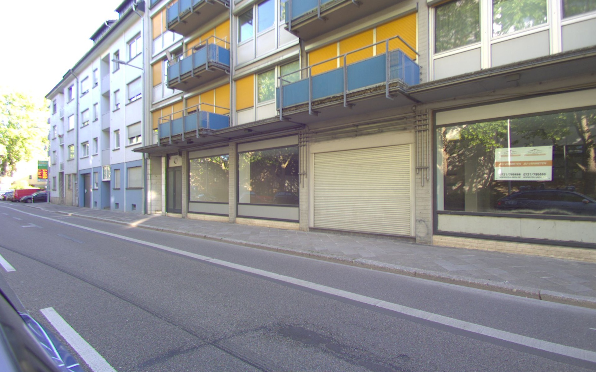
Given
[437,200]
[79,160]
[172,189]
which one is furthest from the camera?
[79,160]

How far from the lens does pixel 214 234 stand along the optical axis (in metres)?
10.5

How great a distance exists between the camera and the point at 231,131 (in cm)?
1170

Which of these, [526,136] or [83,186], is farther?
[83,186]

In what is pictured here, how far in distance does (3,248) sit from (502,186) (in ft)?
72.6

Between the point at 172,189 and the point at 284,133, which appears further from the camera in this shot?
the point at 172,189

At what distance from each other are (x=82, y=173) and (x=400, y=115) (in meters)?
29.5

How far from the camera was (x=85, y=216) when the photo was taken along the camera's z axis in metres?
19.8

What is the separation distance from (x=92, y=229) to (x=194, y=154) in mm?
5415

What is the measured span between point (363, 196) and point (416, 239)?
188 centimetres

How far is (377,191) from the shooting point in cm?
890

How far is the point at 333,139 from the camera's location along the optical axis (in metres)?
9.83

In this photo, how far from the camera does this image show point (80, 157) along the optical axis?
93.5ft

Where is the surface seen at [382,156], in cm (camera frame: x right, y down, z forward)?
(254, -79, 879)

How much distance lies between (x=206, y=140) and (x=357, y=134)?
7.23 m

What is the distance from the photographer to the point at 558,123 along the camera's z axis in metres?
7.42

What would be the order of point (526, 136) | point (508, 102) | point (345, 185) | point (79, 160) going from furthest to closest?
1. point (79, 160)
2. point (526, 136)
3. point (345, 185)
4. point (508, 102)

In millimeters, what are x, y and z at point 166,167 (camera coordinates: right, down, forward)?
(-7061, -942, 17287)

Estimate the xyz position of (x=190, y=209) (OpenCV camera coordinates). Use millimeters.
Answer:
(-5187, 1178, 15625)

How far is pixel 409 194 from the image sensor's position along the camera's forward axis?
823cm

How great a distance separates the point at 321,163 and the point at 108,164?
2015 centimetres

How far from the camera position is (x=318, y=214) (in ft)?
33.5

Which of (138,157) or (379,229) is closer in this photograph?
(379,229)
